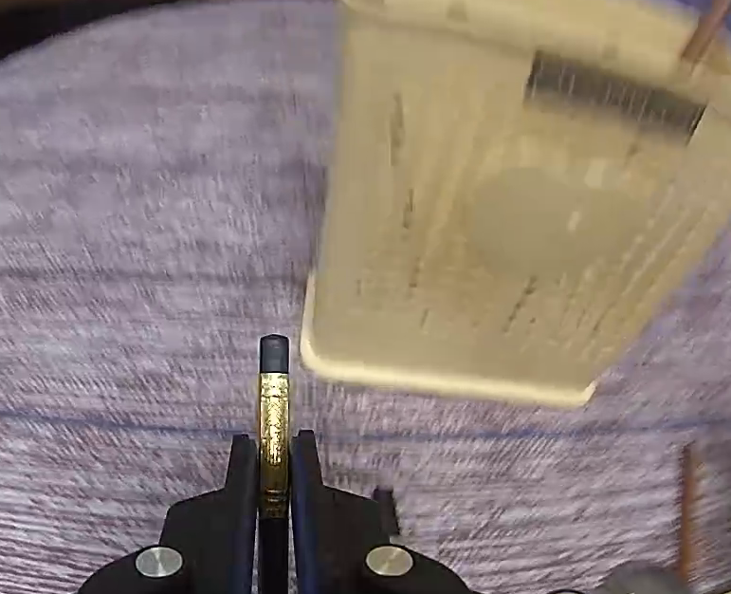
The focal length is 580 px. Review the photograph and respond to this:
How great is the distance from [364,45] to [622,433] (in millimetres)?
201

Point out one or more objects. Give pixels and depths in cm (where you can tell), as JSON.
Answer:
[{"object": "cream perforated plastic utensil holder", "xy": [539, 196], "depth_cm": 16.1}, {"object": "round purple woven tablecloth", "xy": [44, 271], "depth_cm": 24.0}, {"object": "gold band", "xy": [274, 454]}]

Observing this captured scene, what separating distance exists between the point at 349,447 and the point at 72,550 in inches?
4.25

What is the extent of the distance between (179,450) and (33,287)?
0.11 meters

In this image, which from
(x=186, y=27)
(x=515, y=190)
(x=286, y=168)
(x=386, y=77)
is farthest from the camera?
(x=186, y=27)

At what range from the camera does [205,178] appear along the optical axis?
0.30 m

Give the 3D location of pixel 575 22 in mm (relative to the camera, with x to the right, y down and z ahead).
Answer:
(78, -96, 182)

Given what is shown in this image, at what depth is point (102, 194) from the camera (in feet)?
0.92

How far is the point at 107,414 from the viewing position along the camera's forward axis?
0.664ft

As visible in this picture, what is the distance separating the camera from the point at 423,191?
0.532 ft

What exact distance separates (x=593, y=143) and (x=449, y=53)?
1.86 inches

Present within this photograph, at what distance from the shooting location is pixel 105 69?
369mm

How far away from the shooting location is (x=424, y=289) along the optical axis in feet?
0.64

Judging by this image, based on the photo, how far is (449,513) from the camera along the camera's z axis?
204mm

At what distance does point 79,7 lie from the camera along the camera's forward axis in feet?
1.85

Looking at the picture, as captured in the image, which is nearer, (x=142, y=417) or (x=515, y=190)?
(x=515, y=190)

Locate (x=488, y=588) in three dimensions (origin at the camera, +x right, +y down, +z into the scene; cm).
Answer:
(4.7, 10.2, 18.6)

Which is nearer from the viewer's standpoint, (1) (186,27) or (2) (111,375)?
(2) (111,375)
